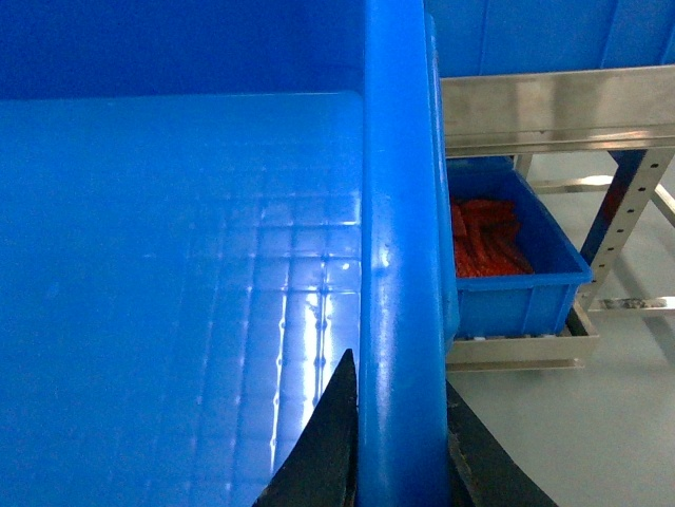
Camera-to-pixel (18, 274) range?
(A) 20 inches (B) 10 inches (C) 37 inches (D) 5 inches
(B) 10 inches
Need to know the nearer one: pixel (315, 202) or pixel (394, 404).
(A) pixel (394, 404) (B) pixel (315, 202)
(A) pixel (394, 404)
closer one? pixel (476, 489) / pixel (314, 160)
(A) pixel (314, 160) (B) pixel (476, 489)
(B) pixel (476, 489)
Tell me if pixel (532, 121) is nearer to the camera than 46 inches.
(A) No (B) Yes
(B) Yes
From this vantage point, how far off is pixel (389, 421)? Round it.
3 inches
